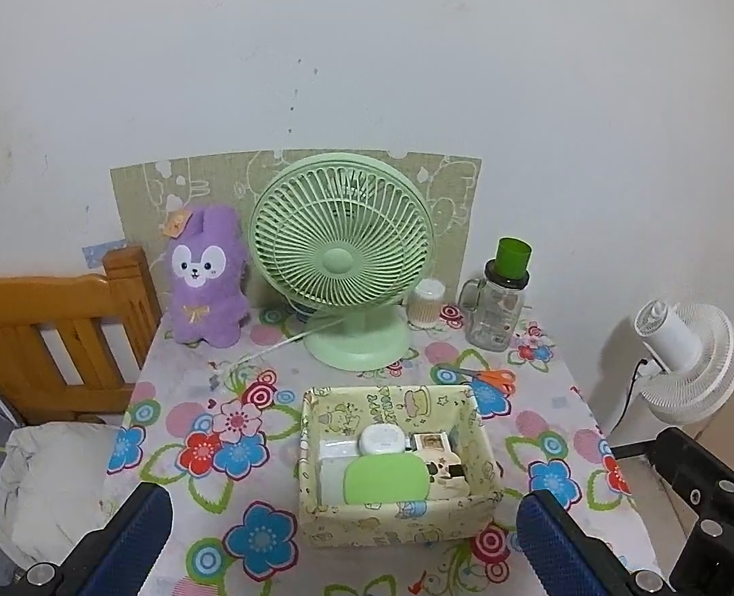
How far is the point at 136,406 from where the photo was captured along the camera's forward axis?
533 millimetres

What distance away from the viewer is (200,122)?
0.56 meters

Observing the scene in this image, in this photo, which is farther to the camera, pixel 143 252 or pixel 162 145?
pixel 143 252

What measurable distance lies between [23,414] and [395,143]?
1.06 metres

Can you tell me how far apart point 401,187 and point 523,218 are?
0.37 meters

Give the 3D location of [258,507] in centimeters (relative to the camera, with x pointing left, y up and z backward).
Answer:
(12.5, -24.0, -42.4)

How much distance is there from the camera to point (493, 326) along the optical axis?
0.66m

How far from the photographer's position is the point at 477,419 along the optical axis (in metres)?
0.44

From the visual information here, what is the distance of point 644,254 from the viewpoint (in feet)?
2.58

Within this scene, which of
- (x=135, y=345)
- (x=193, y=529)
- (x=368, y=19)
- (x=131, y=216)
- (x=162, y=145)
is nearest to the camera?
(x=193, y=529)

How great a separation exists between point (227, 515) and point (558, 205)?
732 mm

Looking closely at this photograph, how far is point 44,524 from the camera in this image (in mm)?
400

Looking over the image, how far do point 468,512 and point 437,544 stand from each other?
8.0 cm

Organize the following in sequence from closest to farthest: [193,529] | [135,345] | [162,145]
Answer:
[193,529] < [162,145] < [135,345]

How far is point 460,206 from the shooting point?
69.6cm

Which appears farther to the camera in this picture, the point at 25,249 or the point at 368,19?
the point at 25,249

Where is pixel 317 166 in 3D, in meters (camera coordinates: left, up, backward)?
(0.050, 0.142, -0.427)

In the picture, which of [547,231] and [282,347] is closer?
[282,347]

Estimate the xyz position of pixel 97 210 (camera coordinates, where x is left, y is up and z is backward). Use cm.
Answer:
(45.3, 17.0, -59.5)

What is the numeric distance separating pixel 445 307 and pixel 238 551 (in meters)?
0.56

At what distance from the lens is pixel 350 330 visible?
662 millimetres

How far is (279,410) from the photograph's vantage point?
0.55 meters
